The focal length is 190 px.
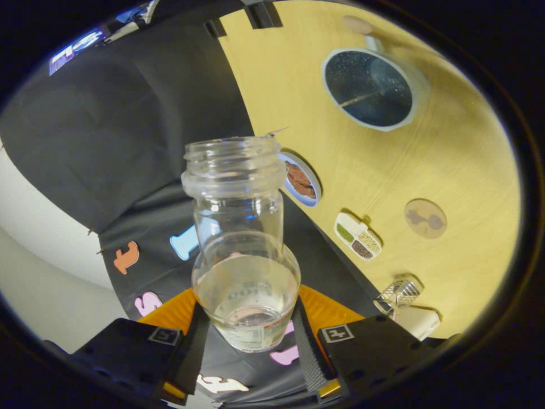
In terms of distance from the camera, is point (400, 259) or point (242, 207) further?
point (400, 259)

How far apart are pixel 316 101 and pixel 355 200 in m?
0.245

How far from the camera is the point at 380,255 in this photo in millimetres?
407

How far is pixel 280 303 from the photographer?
0.089 metres

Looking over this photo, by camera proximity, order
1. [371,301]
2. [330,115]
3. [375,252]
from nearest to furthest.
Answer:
[330,115], [375,252], [371,301]

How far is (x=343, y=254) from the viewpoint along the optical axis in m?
0.703

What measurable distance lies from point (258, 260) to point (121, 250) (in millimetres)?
1216

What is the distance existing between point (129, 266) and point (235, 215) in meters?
1.155

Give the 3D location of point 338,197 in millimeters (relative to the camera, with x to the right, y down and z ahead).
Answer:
(161, -21, 436)

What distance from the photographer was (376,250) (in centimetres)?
38.9

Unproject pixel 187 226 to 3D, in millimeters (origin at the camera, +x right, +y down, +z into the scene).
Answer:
(-427, 124, 860)

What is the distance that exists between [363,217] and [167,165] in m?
0.978

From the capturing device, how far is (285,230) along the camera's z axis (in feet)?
2.590

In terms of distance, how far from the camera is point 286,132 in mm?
430

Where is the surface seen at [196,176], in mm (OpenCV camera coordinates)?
(-31, -13, 71)

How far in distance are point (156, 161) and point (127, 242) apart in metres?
0.588

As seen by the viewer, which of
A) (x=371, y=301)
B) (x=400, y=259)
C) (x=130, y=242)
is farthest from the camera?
(x=130, y=242)

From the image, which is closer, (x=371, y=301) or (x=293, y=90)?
(x=293, y=90)

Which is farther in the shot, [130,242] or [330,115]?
[130,242]

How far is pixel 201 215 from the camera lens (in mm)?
78

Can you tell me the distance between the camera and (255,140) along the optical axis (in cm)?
7.0

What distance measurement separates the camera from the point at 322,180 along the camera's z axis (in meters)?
0.451

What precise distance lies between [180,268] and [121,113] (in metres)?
0.920
